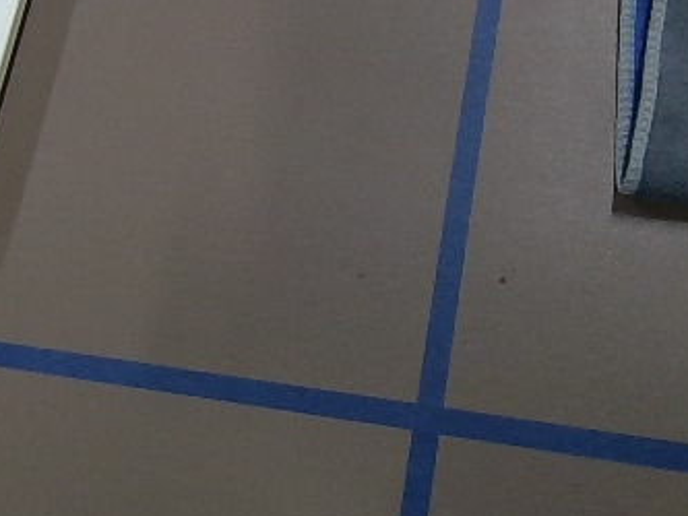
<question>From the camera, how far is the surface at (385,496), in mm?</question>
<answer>350 mm</answer>
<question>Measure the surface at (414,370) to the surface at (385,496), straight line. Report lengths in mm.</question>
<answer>48 mm</answer>
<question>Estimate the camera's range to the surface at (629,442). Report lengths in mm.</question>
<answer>345 mm</answer>
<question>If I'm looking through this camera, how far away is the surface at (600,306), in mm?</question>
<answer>361 mm</answer>
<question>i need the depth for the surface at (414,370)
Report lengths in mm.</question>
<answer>362 mm</answer>
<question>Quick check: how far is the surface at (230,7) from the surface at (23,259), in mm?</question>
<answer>142 mm</answer>
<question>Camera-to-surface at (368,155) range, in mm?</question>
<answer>391 mm</answer>
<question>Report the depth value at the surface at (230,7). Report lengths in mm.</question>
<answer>421 mm</answer>
